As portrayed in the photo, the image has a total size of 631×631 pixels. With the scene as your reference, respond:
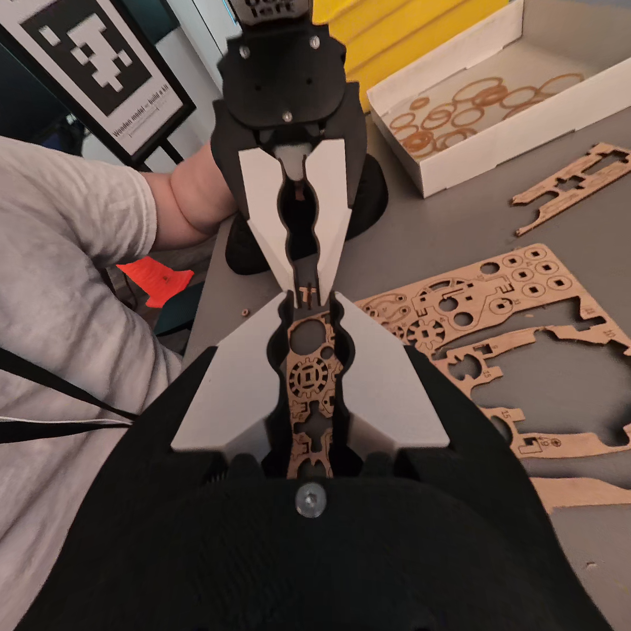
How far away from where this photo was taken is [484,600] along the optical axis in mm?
39

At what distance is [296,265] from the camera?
0.845ft

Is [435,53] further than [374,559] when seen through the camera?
Yes

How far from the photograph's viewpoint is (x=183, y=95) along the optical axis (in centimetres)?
66.5

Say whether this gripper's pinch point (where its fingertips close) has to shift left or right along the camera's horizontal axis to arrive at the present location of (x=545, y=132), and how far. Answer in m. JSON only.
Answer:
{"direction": "right", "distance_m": 0.171}

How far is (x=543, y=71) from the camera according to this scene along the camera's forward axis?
0.24 m

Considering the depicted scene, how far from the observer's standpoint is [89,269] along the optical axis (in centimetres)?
29.0

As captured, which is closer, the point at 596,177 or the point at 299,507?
the point at 299,507

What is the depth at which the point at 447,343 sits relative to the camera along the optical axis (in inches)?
6.20

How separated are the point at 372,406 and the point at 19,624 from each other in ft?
0.24

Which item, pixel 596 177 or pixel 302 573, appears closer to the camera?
pixel 302 573

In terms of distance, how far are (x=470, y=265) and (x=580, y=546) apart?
0.466ft

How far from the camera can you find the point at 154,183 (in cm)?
34.6

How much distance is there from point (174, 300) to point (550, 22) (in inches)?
25.20

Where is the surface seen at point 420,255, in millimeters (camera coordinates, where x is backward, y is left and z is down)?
(-200, -79, -45)

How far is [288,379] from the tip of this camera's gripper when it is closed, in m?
0.07

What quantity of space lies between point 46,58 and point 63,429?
0.68m

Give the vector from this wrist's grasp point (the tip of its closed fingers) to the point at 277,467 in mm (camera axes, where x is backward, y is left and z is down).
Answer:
(-10, 22, 107)

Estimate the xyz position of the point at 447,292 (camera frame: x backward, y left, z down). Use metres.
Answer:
(-0.173, -0.086, -0.015)

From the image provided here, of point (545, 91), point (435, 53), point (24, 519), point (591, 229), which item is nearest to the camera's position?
point (591, 229)

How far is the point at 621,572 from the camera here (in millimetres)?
94

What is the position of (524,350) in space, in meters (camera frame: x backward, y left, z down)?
(-0.140, -0.110, 0.019)

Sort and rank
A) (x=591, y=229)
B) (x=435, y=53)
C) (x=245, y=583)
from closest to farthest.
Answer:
1. (x=245, y=583)
2. (x=591, y=229)
3. (x=435, y=53)

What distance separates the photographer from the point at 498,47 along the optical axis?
0.29 m

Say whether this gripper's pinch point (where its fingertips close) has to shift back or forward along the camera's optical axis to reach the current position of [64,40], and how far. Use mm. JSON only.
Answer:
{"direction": "forward", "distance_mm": 341}

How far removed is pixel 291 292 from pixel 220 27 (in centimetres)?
281.1

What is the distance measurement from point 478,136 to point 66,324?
1.254 feet
